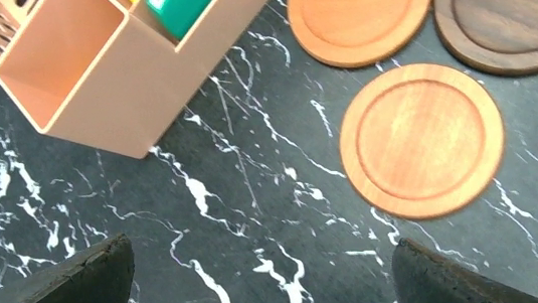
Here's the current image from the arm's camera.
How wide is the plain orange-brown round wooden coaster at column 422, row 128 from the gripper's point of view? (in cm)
8.8 cm.
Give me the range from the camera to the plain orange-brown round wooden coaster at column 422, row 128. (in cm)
24.8 cm.
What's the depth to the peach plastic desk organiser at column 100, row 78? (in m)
0.242 m.
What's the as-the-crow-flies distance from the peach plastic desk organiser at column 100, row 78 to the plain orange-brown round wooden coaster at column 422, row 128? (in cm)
18.4 cm.
